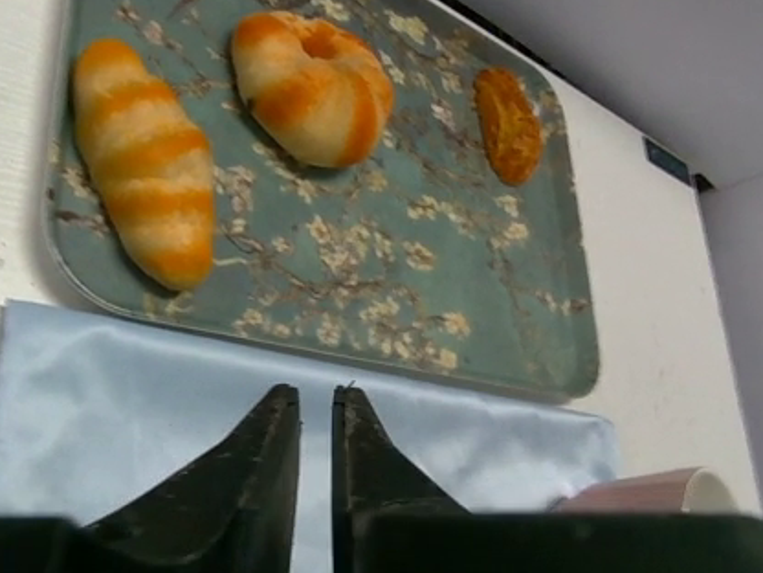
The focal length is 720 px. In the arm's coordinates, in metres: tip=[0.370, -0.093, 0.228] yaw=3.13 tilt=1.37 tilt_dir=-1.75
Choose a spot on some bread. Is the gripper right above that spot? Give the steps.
Bread: at (312, 83)
Spot straight below the gripper: (5, 518)
Gap right in the picture ≈ 0.103 m
Gap up in the picture ≈ 0.247 m
Picture right, in the arm's axes = (cos(yaw), sin(yaw)) = (cos(3.13), sin(3.13)) = (-1.000, 0.012)
Picture up, in the arm's axes = (-sin(yaw), cos(yaw)) = (-0.012, -1.000)
Move = gap right × picture right + gap up × picture up = 0.103 × (-1.000, 0.012) + 0.247 × (-0.012, -1.000) = (-0.106, -0.246) m
New position = tip + move = (0.370, -0.093) + (-0.106, -0.246) = (0.264, -0.339) m
Distance to move = √((-0.106)² + (-0.246)²) = 0.268 m
Lined up (within 0.02 m)? 0.268 ≥ 0.02, so no
